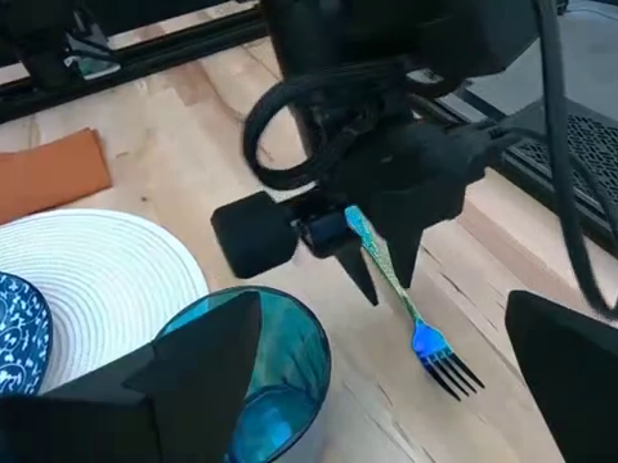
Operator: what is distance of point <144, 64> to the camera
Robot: About 639 mm from the camera.
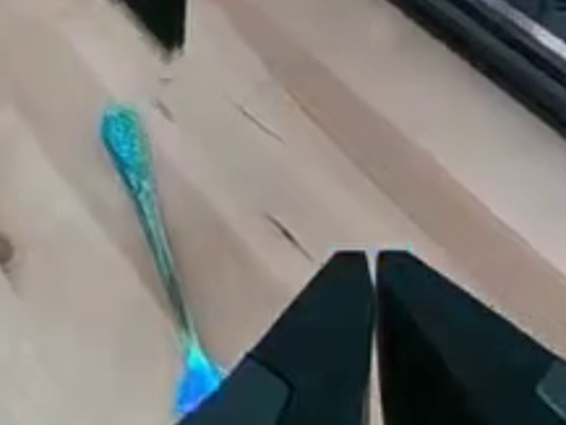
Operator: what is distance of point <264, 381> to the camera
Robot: About 71 mm from the camera.
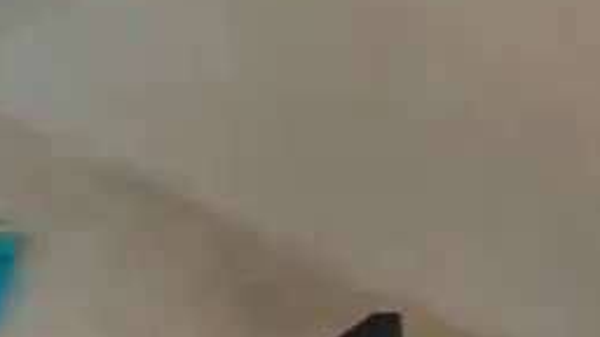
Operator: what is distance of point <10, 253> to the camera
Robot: About 159 mm from the camera.
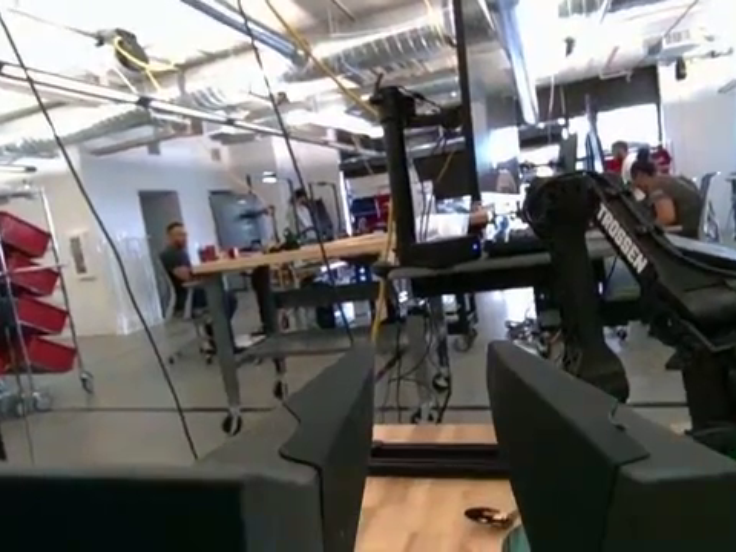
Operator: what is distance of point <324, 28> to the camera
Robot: About 4502 mm from the camera.
